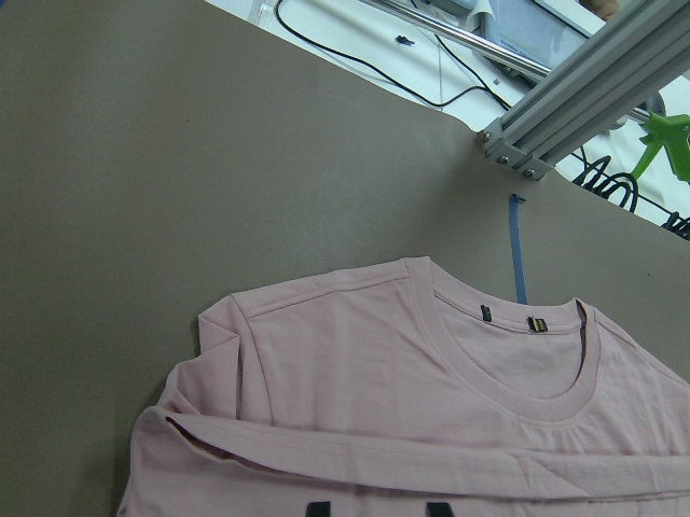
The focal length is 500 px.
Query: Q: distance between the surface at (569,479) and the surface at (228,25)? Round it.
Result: 41 cm
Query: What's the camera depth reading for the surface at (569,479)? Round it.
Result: 34 cm
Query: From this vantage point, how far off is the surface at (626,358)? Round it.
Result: 43 cm
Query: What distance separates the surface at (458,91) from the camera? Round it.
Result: 69 cm
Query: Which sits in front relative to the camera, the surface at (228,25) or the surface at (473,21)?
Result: the surface at (228,25)
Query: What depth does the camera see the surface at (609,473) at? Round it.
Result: 36 cm
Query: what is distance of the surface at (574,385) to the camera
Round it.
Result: 39 cm
